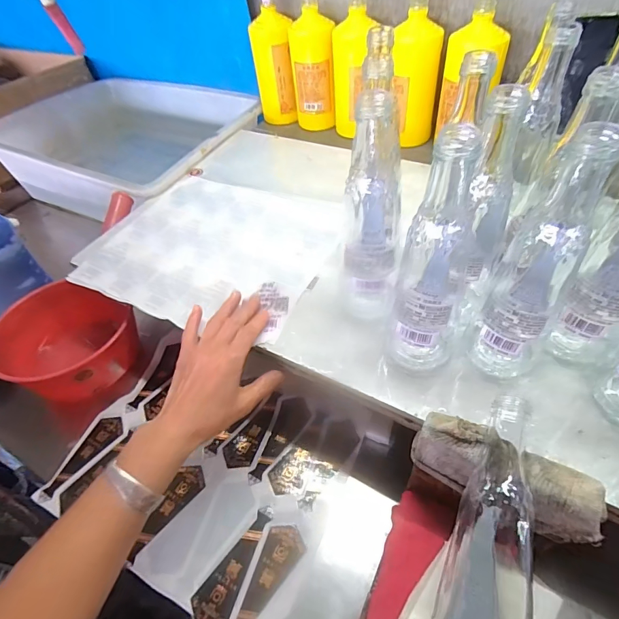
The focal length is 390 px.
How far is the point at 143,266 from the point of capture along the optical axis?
1.684ft

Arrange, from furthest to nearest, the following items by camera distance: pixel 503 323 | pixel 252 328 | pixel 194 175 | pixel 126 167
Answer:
pixel 126 167 > pixel 194 175 > pixel 252 328 > pixel 503 323

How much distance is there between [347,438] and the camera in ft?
1.46

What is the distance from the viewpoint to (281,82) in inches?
28.35

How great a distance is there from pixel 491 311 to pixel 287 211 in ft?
1.10

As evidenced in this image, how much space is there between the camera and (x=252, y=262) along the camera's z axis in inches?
19.62

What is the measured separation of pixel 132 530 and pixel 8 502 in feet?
0.95

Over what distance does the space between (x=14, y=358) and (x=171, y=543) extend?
34.9 centimetres

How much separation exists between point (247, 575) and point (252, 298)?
273 mm

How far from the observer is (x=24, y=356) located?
0.55m

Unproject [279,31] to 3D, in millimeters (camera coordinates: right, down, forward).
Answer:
(-52, -488, 676)

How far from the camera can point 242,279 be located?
48.3cm

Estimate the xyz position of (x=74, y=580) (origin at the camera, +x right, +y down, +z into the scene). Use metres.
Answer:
(-0.170, 0.196, 0.285)

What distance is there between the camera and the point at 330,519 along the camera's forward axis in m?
0.39

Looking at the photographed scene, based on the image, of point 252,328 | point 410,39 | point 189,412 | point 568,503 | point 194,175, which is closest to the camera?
point 568,503

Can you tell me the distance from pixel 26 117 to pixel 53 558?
0.97 meters

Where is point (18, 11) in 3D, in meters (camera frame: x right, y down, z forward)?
(-0.991, -1.017, 1.321)

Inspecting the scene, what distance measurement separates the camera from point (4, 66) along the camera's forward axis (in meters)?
1.24

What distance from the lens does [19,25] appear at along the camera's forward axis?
134.3 cm

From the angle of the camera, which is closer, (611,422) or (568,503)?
(568,503)

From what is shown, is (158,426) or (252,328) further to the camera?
(252,328)

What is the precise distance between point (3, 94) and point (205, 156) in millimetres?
639

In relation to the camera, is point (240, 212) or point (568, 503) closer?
point (568, 503)
